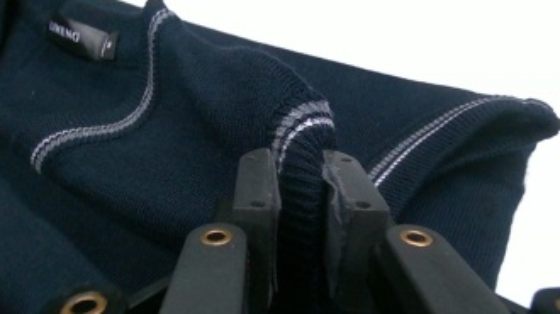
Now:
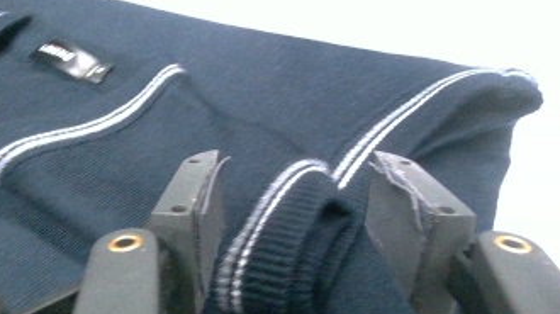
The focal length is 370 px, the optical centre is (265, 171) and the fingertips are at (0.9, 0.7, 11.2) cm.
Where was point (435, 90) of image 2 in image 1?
[456, 113]
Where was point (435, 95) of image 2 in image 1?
[456, 118]
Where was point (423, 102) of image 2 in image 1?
[445, 124]
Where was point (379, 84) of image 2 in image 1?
[403, 106]
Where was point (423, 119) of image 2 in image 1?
[445, 139]
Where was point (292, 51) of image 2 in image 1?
[320, 73]
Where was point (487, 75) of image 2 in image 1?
[507, 102]
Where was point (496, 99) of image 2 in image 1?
[515, 123]
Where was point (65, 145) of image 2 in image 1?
[103, 138]
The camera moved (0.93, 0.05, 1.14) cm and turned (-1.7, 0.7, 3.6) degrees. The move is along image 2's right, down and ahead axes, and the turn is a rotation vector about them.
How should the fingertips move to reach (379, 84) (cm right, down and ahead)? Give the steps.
Match in image 1: (403, 106)
Lens distortion: small, but the shift is too small to rely on once the turn is undone
Depth by eye ≈ 18.5 cm
Right of the camera = (x - centre x) · depth / focal length = (379 - 265) · 18.5 / 370 = 5.7 cm
Down from the camera = (y - centre y) · depth / focal length = (84 - 171) · 18.5 / 370 = -4.3 cm
Offset = (right, down, depth) - fingertips = (5.7, -4.3, 18.5) - (0.9, 0.7, 11.2) = (4.8, -5.0, 7.3) cm
If I closed now, would that point be between the fingertips? no
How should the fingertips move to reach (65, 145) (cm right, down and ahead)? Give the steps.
Match in image 1: (103, 138)
Lens distortion: small
Corrected for the turn = (103, 138) rotated by (1.7, -0.7, -3.6) degrees = (95, 137)
Shift in x = 95 - 65 = 30 px
Pixels from centre = 95 - 265 = -170 px
Depth = (focal length · move right - pixels from centre · move ahead) / shift = (370 · 0.93 - (-170) · 1.14) / 30 = (344.1 - (-193.8)) / 30 = 537.9 / 30 = 17.9 cm
Right of the camera = (x - centre x) · depth / focal length = (65 - 265) · 17.9 / 370 = -9.7 cm
Down from the camera = (y - centre y) · depth / focal length = (145 - 171) · 17.9 / 370 = -1.3 cm
Offset = (right, down, depth) - fingertips = (-9.7, -1.3, 17.9) - (0.9, 0.7, 11.2) = (-10.6, -2.0, 6.7) cm
If I closed now, would that point be between the fingertips? no
